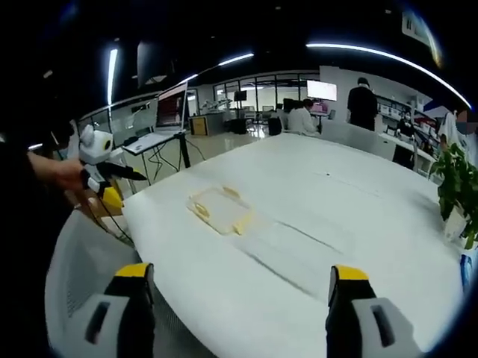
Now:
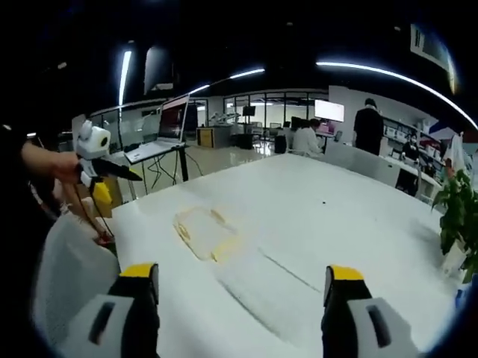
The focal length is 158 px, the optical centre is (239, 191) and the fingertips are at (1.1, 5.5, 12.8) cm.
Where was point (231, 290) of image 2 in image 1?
[258, 258]
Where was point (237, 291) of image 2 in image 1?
[264, 259]
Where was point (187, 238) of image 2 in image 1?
[205, 216]
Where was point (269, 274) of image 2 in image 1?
[291, 240]
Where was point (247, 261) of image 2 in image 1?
[268, 231]
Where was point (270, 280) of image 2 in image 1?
[293, 246]
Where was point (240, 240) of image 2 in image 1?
[256, 214]
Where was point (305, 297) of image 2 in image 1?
[327, 258]
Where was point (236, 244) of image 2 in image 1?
[254, 218]
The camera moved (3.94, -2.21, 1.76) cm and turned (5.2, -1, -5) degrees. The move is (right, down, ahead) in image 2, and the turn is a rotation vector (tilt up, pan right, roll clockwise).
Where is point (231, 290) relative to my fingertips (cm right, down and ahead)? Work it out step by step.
Same point in image 1: (258, 258)
Lens distortion: too large to triangulate
Estimated depth ≈ 23.1 cm
Right of the camera ≈ -1.5 cm
Down from the camera ≈ 17.0 cm
From the fingertips = (right, down, depth) - fingertips = (-1.5, 17.0, 23.1) - (1.1, 5.5, 12.8) = (-2.6, 11.5, 10.3) cm
Between the fingers? no
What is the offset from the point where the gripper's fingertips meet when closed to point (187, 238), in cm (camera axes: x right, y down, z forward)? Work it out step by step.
Same point in image 1: (205, 216)
Lens distortion: too large to triangulate
Estimated depth ≈ 33.4 cm
Right of the camera ≈ -12.0 cm
Down from the camera ≈ 10.7 cm
From the fingertips = (right, down, depth) - fingertips = (-12.0, 10.7, 33.4) - (1.1, 5.5, 12.8) = (-13.1, 5.2, 20.6) cm
Between the fingers? no
